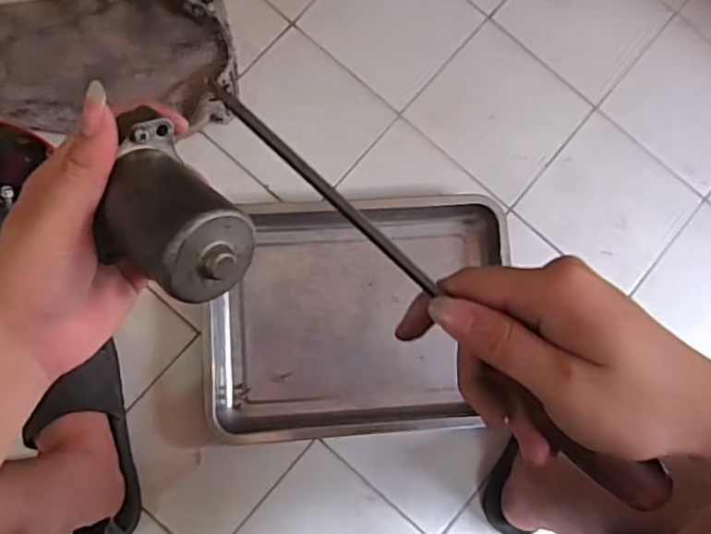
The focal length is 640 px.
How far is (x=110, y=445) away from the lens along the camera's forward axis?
28.47 inches

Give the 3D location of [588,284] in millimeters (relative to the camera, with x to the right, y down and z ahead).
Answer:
(101, 7, 275)

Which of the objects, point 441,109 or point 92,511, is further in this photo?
point 441,109

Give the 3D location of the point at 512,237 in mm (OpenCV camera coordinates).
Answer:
(202, -38, 820)

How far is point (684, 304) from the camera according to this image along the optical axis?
0.871m

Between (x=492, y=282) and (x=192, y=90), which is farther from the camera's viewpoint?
(x=192, y=90)

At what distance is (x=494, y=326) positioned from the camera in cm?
28.2

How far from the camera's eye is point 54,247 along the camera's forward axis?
28.5 centimetres

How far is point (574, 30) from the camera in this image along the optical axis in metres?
0.908

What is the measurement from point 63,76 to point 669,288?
34.27 inches

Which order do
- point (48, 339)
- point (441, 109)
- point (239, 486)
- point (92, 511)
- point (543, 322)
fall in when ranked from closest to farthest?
1. point (543, 322)
2. point (48, 339)
3. point (92, 511)
4. point (239, 486)
5. point (441, 109)

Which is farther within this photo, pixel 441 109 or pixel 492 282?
pixel 441 109

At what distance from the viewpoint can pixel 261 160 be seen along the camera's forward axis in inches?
33.25

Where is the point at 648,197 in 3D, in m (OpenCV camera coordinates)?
(0.402, -0.096, 0.872)

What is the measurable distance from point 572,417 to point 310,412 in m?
0.569

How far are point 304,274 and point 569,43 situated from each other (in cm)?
50.1

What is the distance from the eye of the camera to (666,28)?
927 millimetres

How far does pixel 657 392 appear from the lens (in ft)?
0.833

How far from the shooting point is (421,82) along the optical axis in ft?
2.901

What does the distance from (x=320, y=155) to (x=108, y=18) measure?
1.128ft

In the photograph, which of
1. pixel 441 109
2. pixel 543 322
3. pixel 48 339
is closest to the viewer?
pixel 543 322

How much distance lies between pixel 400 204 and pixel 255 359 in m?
0.276

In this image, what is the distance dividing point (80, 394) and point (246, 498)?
0.235 meters
